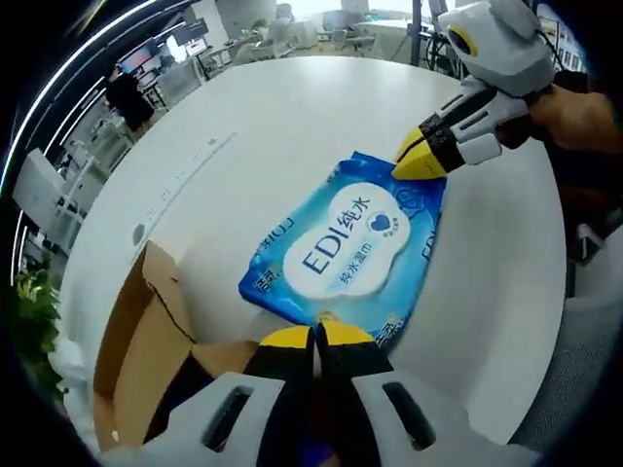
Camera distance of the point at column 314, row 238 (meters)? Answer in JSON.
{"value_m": 0.154}
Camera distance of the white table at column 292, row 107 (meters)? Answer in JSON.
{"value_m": 0.319}
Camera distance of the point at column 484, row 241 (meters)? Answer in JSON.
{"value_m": 0.159}
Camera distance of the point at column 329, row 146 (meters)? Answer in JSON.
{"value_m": 0.250}
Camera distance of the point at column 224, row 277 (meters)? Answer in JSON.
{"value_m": 0.190}
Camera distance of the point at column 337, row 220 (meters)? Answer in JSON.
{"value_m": 0.159}
